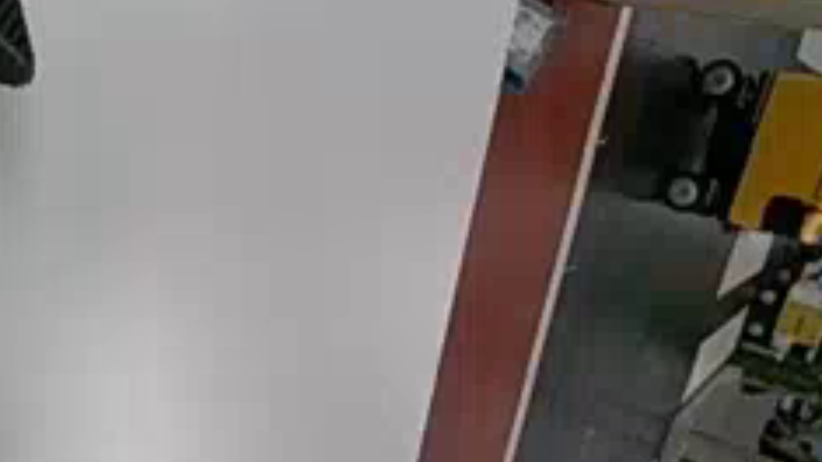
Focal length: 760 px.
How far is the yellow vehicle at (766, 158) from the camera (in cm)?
340.3
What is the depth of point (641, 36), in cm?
295.5
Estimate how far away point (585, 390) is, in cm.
387.4
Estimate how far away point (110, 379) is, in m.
0.296
